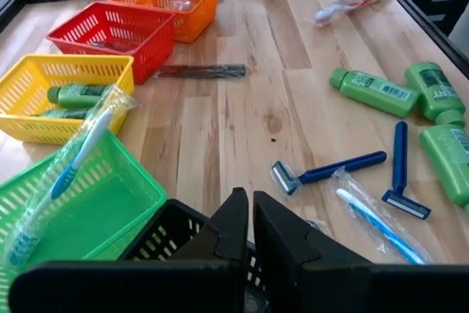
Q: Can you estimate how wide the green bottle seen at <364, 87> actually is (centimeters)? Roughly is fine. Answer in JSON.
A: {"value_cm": 3}
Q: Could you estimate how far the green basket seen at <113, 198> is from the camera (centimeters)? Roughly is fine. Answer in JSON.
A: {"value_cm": 29}
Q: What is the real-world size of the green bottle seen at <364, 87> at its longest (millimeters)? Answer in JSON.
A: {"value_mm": 98}
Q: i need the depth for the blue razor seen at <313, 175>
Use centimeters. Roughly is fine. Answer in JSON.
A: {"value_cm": 28}
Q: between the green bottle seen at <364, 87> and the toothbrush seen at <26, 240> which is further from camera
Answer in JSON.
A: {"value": "green bottle"}
